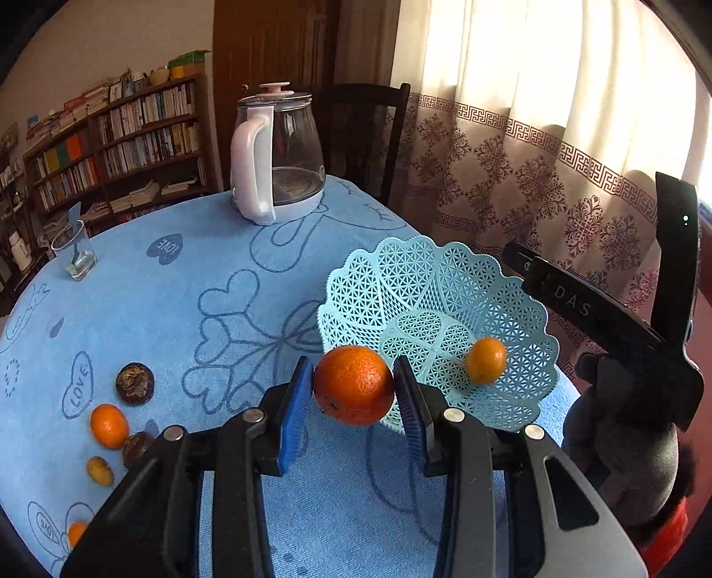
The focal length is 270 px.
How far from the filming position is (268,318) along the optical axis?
0.262 metres

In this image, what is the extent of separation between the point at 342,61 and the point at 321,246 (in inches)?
59.72

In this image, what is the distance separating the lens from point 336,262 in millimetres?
327

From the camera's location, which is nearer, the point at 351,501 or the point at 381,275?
the point at 351,501

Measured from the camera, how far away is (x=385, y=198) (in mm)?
1217

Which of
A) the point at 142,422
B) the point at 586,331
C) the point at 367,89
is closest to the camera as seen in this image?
the point at 586,331

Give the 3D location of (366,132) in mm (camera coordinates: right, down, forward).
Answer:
(60, -721, 1077)

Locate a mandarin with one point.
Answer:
(109, 424)

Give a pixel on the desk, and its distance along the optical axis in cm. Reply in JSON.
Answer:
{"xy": [178, 285], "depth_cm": 28.1}

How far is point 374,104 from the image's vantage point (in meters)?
0.958

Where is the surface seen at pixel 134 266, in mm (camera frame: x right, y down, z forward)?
(-315, -39, 300)

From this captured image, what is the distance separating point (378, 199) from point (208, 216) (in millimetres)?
984

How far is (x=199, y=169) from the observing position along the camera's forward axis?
1471mm

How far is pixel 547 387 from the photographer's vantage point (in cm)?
16.8

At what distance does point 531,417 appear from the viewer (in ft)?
0.488

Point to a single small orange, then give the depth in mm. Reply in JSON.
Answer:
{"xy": [486, 360], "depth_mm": 207}

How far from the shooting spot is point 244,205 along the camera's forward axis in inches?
12.27

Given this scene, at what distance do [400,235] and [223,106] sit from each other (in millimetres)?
1788

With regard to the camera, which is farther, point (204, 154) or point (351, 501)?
point (204, 154)

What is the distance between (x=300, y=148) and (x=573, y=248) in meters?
0.573
